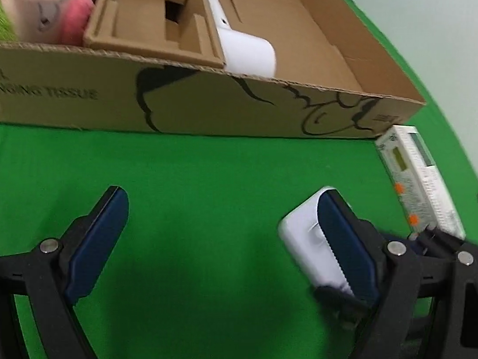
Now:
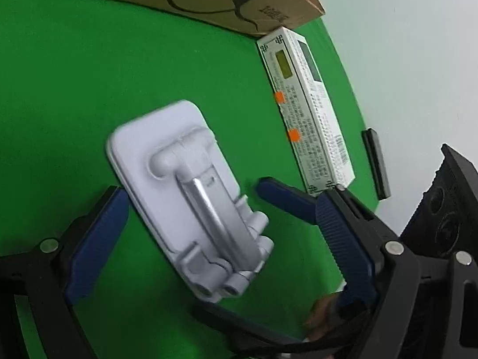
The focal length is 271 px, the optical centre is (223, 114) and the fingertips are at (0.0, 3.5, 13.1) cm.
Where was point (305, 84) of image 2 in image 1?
[417, 173]
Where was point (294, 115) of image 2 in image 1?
[412, 202]
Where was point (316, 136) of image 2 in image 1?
[430, 217]
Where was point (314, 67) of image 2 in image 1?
[426, 153]
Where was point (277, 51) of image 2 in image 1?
[393, 148]
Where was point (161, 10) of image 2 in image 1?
[296, 137]
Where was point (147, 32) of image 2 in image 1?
[290, 159]
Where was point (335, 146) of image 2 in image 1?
[447, 222]
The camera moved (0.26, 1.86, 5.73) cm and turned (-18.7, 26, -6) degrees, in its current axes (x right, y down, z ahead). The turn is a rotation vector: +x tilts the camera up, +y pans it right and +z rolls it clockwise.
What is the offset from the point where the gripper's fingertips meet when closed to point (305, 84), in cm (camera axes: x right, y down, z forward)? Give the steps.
Same point in image 1: (417, 173)
Lens distortion: too large to triangulate
Estimated depth ≈ 25.7 cm
Right of the camera ≈ 8.0 cm
Down from the camera ≈ -2.9 cm
Offset = (right, down, depth) − fingertips = (8.0, -2.9, 25.7) − (0.0, 3.5, 13.1) = (8.0, -6.4, 12.6) cm
Between the fingers? no
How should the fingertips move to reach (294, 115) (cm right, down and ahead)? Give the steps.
Same point in image 1: (412, 202)
Lens distortion: too large to triangulate
Estimated depth ≈ 26.5 cm
Right of the camera ≈ 7.1 cm
Down from the camera ≈ 0.1 cm
Offset = (right, down, depth) − fingertips = (7.1, 0.1, 26.5) − (0.0, 3.5, 13.1) = (7.1, -3.4, 13.4) cm
Between the fingers? no
